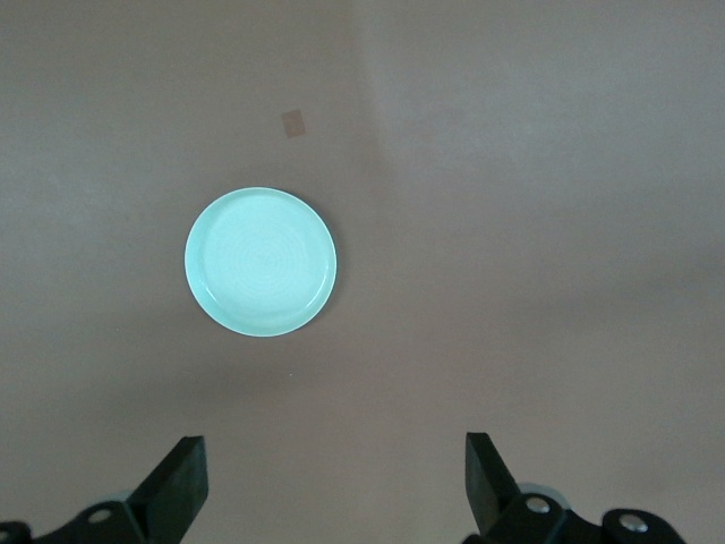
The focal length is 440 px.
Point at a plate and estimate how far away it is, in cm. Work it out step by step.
Position in the image: (261, 260)
Edge pixels: (185, 261), (335, 261)
Span in the image = 335 - 185 = 150 px
Physical span ≈ 18.6 cm
Distance = focal length · physical span / span in the image = 440 · 18.6 / 150 = 54.6 cm
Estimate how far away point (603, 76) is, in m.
0.530
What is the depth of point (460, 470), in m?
0.614
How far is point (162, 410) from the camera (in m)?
0.582
